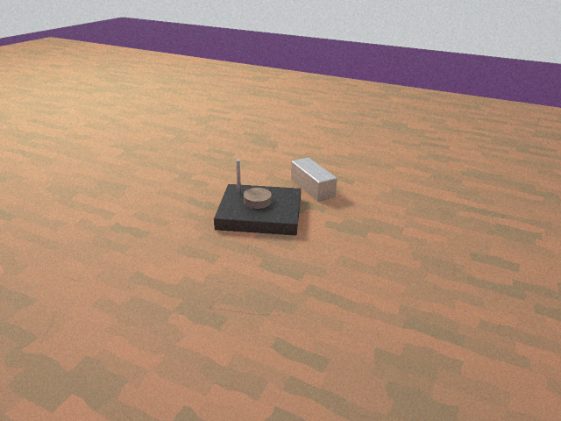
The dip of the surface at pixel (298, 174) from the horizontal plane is 90°.
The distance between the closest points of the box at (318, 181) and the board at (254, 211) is 0.012 m.
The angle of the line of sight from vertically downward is 58°.
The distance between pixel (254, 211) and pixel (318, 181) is 0.076 m.
